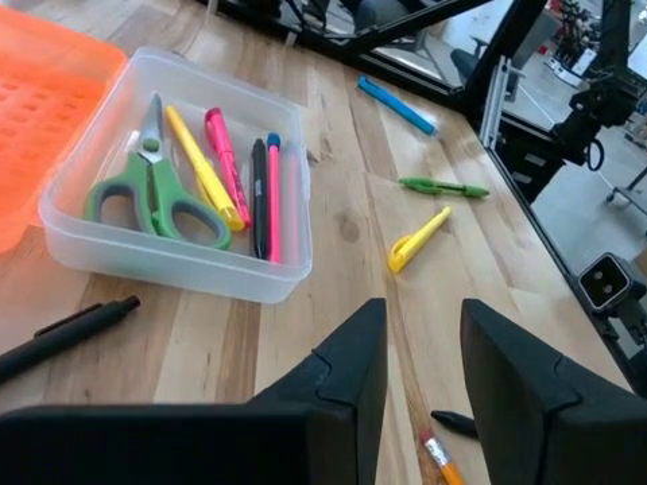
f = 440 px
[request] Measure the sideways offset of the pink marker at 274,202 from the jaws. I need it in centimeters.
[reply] 10 centimeters to the left
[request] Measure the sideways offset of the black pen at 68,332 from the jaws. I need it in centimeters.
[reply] 15 centimeters to the left
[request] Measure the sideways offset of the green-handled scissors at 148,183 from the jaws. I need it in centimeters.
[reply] 16 centimeters to the left
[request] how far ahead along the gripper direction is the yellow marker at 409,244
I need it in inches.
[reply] Roughly 10 inches
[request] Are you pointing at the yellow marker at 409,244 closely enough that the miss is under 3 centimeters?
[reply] Nope
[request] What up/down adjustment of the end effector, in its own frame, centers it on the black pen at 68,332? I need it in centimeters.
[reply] 5 centimeters down
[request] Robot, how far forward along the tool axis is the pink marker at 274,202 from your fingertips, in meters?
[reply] Roughly 0.22 meters
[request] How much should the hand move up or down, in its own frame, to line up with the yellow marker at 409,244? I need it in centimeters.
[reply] 7 centimeters down
